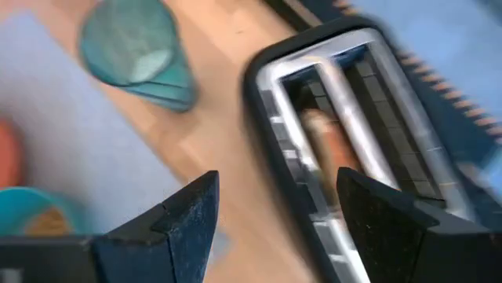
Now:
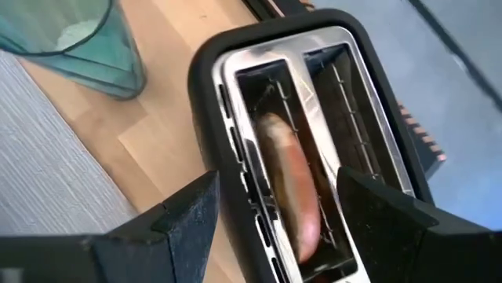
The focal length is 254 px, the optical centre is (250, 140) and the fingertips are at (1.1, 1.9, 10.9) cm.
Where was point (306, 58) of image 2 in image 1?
[337, 59]
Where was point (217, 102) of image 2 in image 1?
[263, 105]
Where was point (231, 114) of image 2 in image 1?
[277, 113]
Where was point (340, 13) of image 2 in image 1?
[361, 18]
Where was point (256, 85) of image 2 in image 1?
[295, 87]
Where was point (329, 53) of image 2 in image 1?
[356, 52]
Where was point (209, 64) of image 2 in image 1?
[254, 75]
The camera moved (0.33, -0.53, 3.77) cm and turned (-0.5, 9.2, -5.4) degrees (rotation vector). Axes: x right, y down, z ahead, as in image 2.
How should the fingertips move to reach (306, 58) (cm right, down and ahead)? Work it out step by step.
Match in image 1: (337, 59)
Lens distortion: small
With the camera's turn undone = (337, 59) rotated by (0.5, -9.2, 5.4) degrees = (301, 66)
Disparity in y = 66 − 58 = 8 px, too small to triangulate
Estimated depth ≈ 16.2 cm
Right of the camera = (x − centre x) × depth / focal length = (306 − 250) × 16.2 / 254 = 3.6 cm
Down from the camera = (y − centre y) × depth / focal length = (58 − 140) × 16.2 / 254 = -5.2 cm
Offset = (right, down, depth) − fingertips = (3.6, -5.2, 16.2) − (1.1, 1.9, 10.9) = (2.5, -7.1, 5.3) cm
Would the fingertips close on that exact spot? no
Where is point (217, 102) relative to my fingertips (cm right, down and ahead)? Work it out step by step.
Match in image 1: (263, 105)
Lens distortion: small, but the parallax is too slight for a reliable depth
Estimated depth ≈ 14.9 cm
Right of the camera = (x − centre x) × depth / focal length = (217 − 250) × 14.9 / 254 = -1.9 cm
Down from the camera = (y − centre y) × depth / focal length = (102 − 140) × 14.9 / 254 = -2.2 cm
Offset = (right, down, depth) − fingertips = (-1.9, -2.2, 14.9) − (1.1, 1.9, 10.9) = (-3.0, -4.1, 4.0) cm
Would the fingertips close on that exact spot? no
